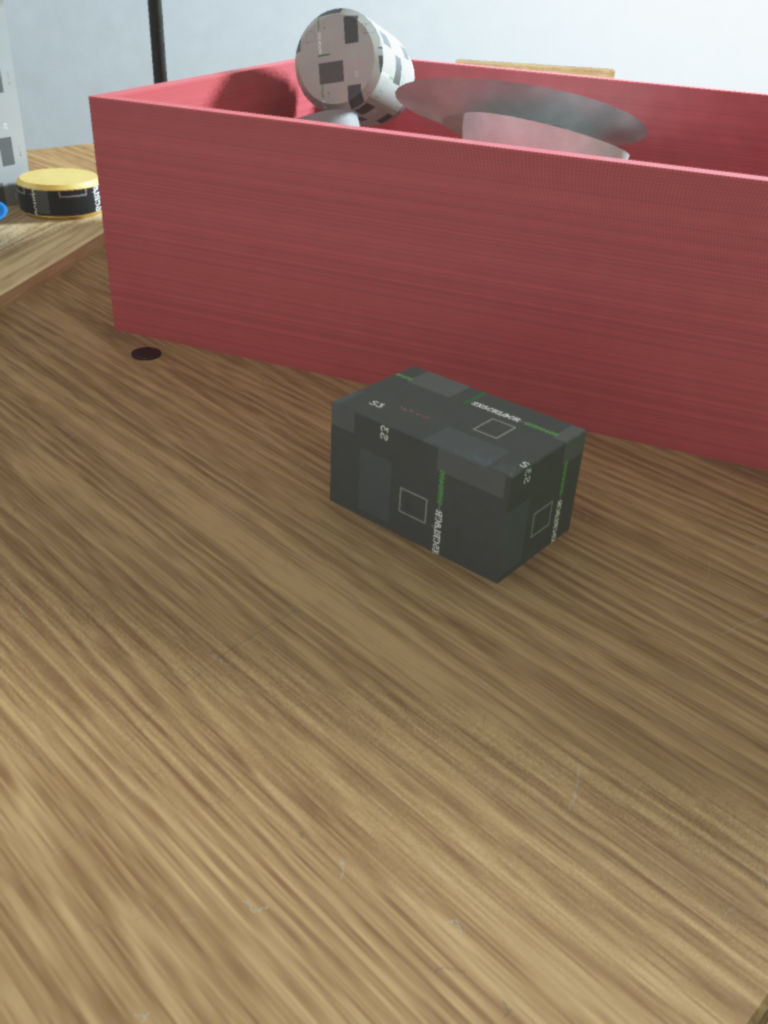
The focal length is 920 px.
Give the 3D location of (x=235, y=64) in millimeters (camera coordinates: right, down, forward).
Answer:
(-468, -1410, 2908)

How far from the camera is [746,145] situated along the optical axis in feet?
2.764

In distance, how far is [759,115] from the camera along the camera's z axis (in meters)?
0.827

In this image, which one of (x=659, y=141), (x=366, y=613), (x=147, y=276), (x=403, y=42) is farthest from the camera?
(x=403, y=42)

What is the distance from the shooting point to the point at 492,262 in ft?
1.917

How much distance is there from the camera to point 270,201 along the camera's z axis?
0.624m

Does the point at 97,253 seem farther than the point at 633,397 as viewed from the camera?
Yes

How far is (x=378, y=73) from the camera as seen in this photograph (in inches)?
30.98

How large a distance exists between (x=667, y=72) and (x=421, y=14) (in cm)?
76.6

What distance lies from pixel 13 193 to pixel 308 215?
51.5 cm

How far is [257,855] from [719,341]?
0.404 m

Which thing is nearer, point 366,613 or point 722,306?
point 366,613

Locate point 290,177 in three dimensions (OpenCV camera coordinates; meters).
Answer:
(-0.062, -0.221, 0.610)

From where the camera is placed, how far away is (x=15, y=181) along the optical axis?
0.975m

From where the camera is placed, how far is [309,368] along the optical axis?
2.217 feet

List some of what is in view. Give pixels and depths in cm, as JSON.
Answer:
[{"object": "jar", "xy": [352, 66], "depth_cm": 78.9}, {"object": "can", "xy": [59, 194], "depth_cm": 92.4}]

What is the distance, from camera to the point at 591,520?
1.705ft

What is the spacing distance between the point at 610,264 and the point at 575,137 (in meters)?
0.167
